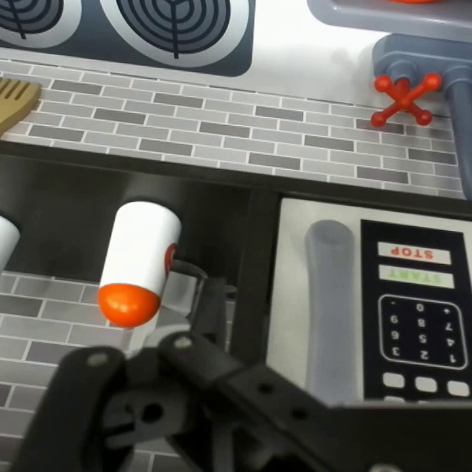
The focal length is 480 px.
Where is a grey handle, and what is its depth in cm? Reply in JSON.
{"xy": [331, 308], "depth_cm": 17.3}
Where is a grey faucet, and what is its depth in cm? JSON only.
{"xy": [469, 131], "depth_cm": 33.8}
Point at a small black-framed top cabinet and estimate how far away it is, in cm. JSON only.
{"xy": [252, 275], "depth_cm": 20.0}
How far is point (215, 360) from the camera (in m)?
0.108
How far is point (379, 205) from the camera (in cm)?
22.1
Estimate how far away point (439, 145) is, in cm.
41.6
